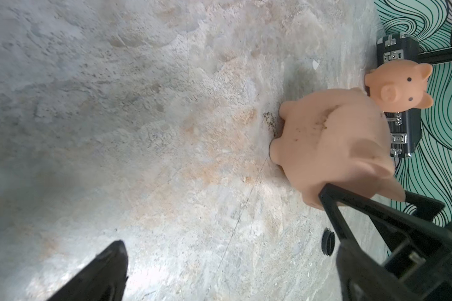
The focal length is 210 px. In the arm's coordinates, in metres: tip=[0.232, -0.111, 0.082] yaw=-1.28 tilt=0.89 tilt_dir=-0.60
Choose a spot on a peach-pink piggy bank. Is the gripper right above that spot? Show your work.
Peach-pink piggy bank: pixel (333, 145)
Going straight down, the gripper lands at: (156, 206)
Gap right in the picture ~ 0.132 m
Gap up in the picture ~ 0.039 m
Picture right, in the arm's axes = (cos(yaw), sin(yaw)) = (cos(-1.28), sin(-1.28)) = (0.287, -0.958)
Picture up, in the arm's axes = (-sin(yaw), cos(yaw)) = (0.958, 0.287)
Move = gap right * picture right + gap up * picture up = 0.132 * (0.287, -0.958) + 0.039 * (0.958, 0.287) = (0.075, -0.115) m
New position = tip + move = (0.232, -0.111) + (0.075, -0.115) = (0.307, -0.226) m
Distance to move = sqrt(0.075**2 + (-0.115)**2) = 0.137 m
Lined up (within 0.02 m)? 0.137 >= 0.02, so no
